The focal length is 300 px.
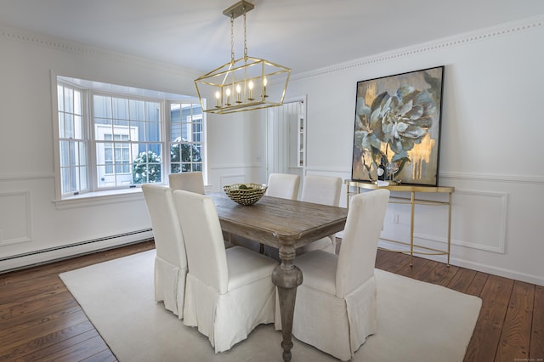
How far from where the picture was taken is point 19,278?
3.06 metres

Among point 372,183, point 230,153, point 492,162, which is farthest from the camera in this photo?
point 230,153

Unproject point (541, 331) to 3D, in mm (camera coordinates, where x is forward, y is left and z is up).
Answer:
(2146, -1923, -1078)

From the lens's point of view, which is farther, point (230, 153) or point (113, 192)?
point (230, 153)

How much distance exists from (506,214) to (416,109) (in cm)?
146

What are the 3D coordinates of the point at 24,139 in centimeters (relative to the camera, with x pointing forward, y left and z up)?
(324, 268, 45)

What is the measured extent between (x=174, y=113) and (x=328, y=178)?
3022mm

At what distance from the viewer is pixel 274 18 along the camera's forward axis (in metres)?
2.82

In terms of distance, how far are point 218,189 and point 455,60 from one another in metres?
3.78

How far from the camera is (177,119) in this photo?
4.92 meters

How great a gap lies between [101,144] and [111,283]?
210 cm

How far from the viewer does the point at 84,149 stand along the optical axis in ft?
13.1

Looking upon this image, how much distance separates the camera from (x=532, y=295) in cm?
271

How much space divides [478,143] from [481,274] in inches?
55.1

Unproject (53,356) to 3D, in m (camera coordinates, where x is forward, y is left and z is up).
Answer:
(1.90, 1.38, -1.11)

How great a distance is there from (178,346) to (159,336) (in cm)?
19

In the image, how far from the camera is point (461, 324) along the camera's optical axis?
2.24 meters

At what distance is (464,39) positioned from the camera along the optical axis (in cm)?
322

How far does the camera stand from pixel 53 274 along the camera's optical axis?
125 inches

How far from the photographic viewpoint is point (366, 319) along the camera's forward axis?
2025mm

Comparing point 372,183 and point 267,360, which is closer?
point 267,360

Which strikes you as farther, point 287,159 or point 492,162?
point 287,159

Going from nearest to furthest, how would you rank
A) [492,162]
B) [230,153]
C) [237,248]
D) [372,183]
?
1. [237,248]
2. [492,162]
3. [372,183]
4. [230,153]
